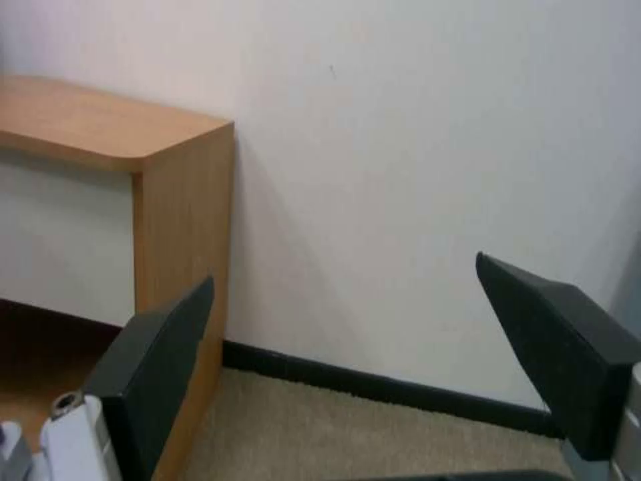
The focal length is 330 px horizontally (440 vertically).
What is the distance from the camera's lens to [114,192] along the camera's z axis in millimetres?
347

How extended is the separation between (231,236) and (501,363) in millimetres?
655

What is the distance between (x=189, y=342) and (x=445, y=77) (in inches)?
24.57

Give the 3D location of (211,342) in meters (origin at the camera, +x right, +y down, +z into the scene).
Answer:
(-0.231, 0.161, 0.683)

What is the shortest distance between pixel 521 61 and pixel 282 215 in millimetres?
503

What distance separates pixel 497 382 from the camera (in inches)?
30.15

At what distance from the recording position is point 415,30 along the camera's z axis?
23.23 inches

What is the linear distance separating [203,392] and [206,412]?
46 millimetres

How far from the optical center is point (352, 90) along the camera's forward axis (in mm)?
621

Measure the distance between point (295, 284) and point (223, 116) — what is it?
11.99 inches

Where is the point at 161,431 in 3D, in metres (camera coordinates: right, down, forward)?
(-0.044, 0.039, 0.088)

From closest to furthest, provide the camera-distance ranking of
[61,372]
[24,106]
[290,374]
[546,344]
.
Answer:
[546,344]
[24,106]
[61,372]
[290,374]

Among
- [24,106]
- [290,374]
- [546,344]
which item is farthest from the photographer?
[290,374]

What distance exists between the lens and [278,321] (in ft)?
2.484

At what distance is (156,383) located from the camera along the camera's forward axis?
0.086m

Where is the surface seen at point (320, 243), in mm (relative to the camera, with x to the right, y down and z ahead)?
(-3, 5, 701)

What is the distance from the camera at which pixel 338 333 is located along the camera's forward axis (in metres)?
0.755

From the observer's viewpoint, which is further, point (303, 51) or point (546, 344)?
point (303, 51)

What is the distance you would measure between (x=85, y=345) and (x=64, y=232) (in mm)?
378

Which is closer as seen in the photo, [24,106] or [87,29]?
[24,106]

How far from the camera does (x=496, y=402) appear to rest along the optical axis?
2.549 feet

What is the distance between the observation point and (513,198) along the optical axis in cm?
65.4

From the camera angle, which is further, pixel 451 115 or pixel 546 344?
pixel 451 115
